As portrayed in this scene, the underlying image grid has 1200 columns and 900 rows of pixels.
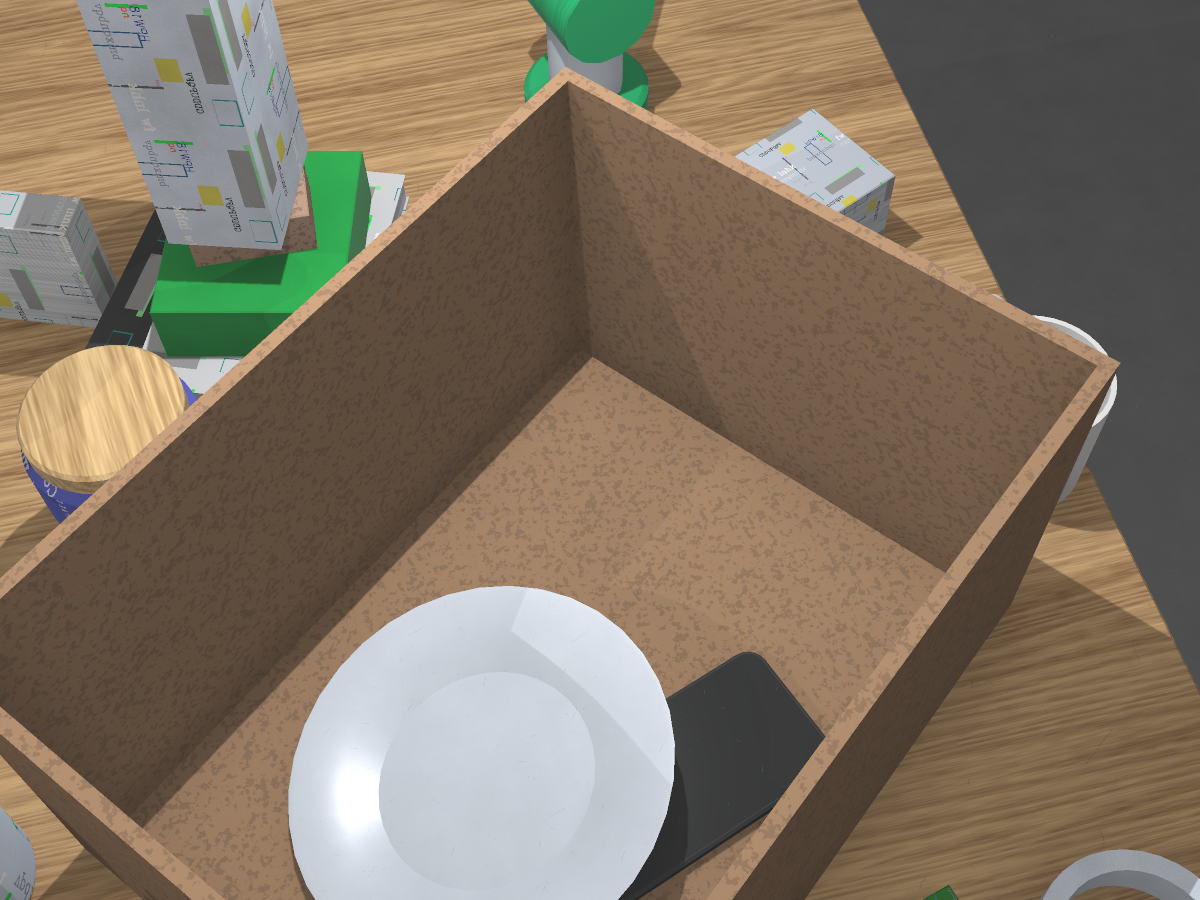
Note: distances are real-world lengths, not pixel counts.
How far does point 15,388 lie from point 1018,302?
1.490m

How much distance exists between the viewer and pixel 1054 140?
2.244 m

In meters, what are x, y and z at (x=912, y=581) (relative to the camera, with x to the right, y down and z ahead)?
(0.171, 0.072, 0.836)

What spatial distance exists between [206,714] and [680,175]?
362mm

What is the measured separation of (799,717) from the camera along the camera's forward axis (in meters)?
0.785

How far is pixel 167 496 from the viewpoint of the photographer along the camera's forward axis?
651 mm

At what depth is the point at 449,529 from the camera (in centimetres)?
85.9

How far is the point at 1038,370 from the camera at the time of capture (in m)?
0.673

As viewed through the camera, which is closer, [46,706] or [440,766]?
[46,706]

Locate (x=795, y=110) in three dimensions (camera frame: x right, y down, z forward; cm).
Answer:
(13.3, -23.1, 103.8)

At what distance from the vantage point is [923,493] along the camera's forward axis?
798 mm

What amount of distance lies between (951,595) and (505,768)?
0.890ft

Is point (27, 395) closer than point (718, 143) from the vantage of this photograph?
Yes

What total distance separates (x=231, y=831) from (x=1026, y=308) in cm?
156.3

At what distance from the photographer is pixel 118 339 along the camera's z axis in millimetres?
892

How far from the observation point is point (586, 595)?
0.835 m

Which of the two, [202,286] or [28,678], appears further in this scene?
[202,286]

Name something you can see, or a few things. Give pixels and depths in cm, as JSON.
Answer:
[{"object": "plate", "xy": [484, 757], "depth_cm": 76.7}]
